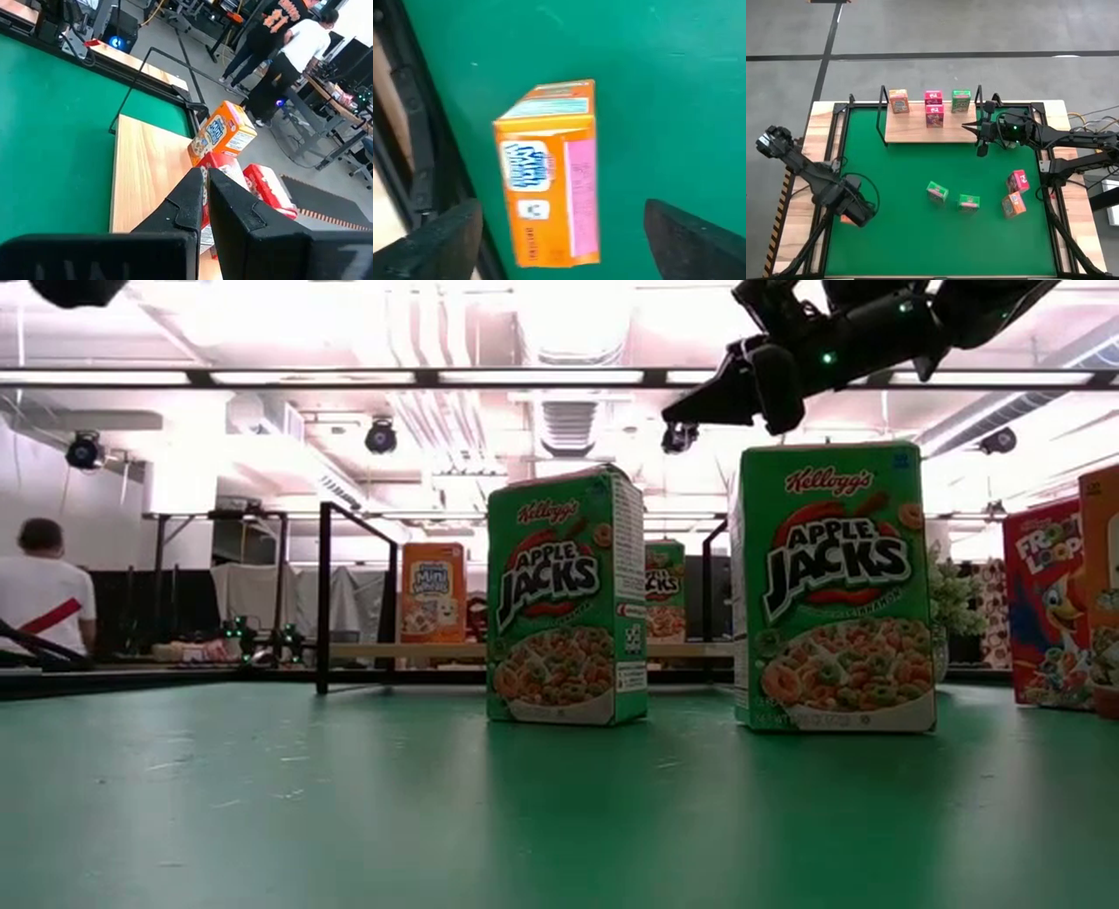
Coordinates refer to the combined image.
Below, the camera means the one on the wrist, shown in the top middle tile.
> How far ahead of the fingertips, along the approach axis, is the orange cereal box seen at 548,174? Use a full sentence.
Projected onto the approach axis, the distance from the fingertips to the orange cereal box seen at 548,174 comes to 1.7 cm.
